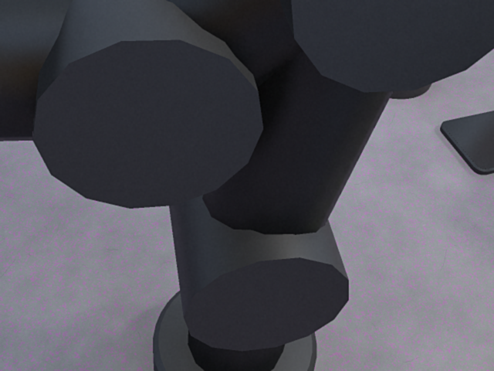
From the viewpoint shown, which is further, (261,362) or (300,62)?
(261,362)

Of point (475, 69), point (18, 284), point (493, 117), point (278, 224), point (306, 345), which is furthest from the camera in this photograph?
point (475, 69)

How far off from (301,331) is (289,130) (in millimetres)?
139

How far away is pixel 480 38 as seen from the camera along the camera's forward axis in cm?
22.4

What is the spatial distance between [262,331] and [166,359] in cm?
11.0

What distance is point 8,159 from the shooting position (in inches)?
23.26

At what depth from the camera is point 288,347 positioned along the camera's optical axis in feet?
1.468

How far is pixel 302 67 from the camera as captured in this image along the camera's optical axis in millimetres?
247

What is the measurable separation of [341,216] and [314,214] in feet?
0.907

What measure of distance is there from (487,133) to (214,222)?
0.437 metres

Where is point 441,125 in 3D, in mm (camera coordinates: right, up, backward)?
(202, 62, -668)

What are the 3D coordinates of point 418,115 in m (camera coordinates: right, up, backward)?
(0.183, 0.074, -0.686)

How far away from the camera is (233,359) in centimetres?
40.2

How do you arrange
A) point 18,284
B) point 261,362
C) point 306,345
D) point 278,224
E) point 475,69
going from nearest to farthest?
1. point 278,224
2. point 261,362
3. point 306,345
4. point 18,284
5. point 475,69

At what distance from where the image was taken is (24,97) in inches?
9.45

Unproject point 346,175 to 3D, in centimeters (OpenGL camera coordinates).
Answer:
(4.6, 0.5, -30.1)

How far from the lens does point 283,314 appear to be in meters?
0.342

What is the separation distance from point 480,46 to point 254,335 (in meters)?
0.197

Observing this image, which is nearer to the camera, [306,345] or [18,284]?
[306,345]

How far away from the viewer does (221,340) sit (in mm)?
350

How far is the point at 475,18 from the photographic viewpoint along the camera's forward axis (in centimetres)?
21.7

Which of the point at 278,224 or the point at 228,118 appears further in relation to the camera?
the point at 278,224

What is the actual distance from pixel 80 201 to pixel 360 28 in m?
0.403
